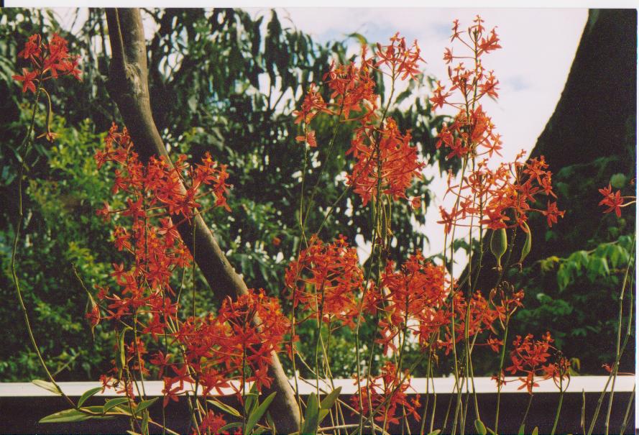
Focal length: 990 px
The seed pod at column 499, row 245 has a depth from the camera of 98.6 cm.
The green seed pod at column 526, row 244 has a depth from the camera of 99.4 cm.
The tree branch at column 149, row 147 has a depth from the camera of 113.5 cm.
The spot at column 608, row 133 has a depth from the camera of 169.7 cm.
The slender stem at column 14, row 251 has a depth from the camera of 96.9 cm.
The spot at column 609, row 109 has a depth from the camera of 167.7 cm.
